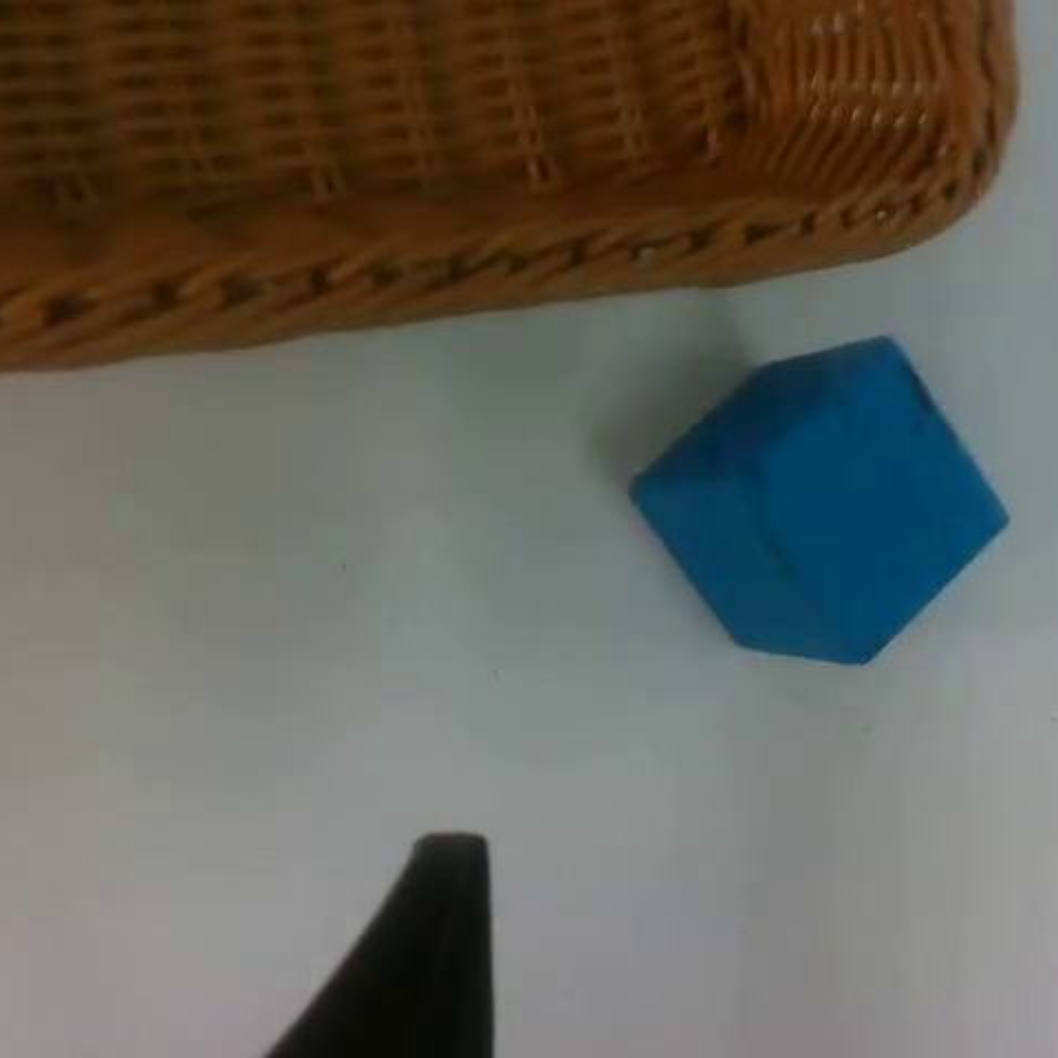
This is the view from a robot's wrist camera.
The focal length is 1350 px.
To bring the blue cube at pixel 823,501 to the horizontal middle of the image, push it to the left.
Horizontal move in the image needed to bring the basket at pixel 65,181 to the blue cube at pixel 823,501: right.
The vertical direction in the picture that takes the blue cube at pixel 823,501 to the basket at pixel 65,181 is up.
